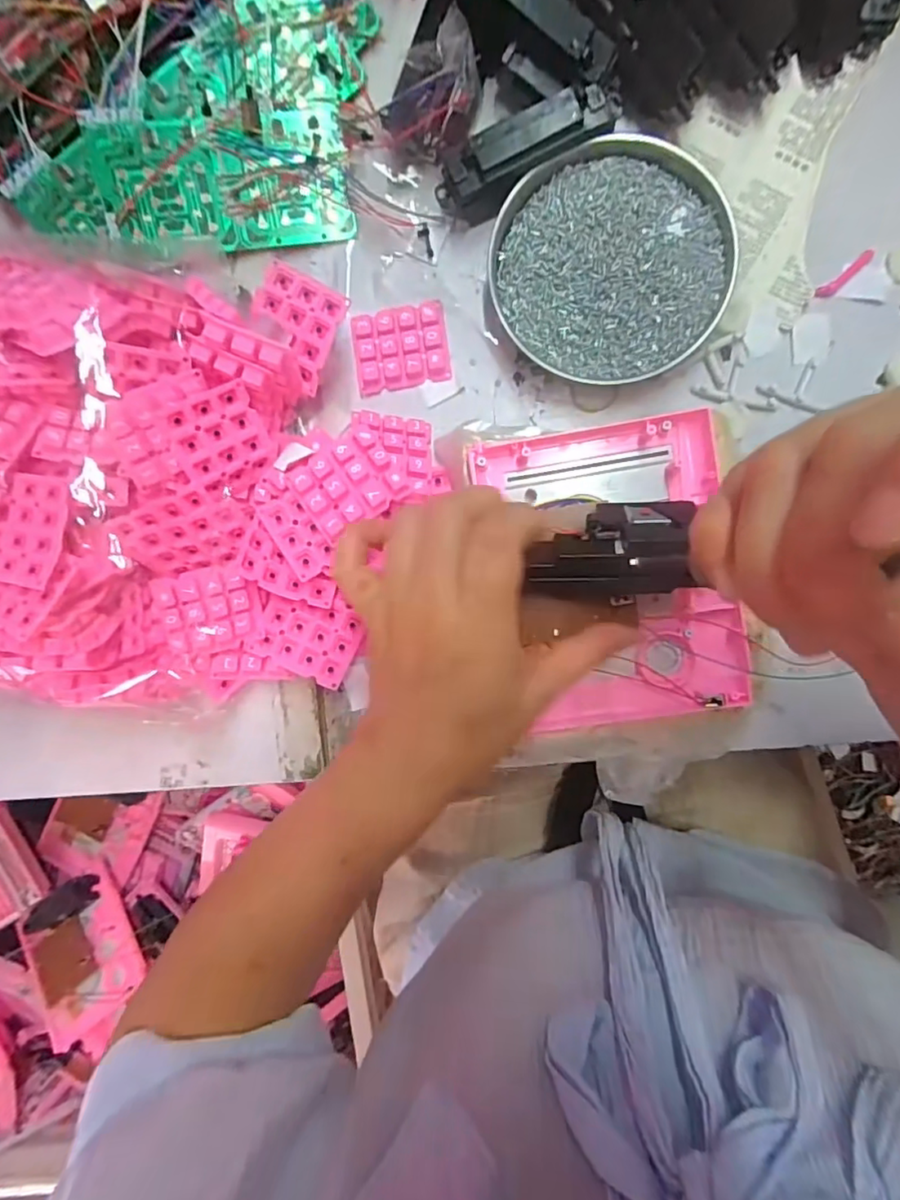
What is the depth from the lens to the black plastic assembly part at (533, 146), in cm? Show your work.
Edges: (441, 208), (605, 92)
Real size across the view ≈ 11.5 cm
Size in the image = sqrt((605 - 441)^2 + (208 - 92)^2) = 201 px
Focal length ≈ 550 px
Distance from the camera = focal length * real size / size in the image = 550 * 11.5 / 201 = 31.5 cm
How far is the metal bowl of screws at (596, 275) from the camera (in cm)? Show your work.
Edges: (612, 133), (612, 389)
Real size across the view ≈ 15.1 cm
Size in the image = 389 - 133 = 256 px
Distance from the camera = focal length * real size / size in the image = 550 * 15.1 / 256 = 32.4 cm
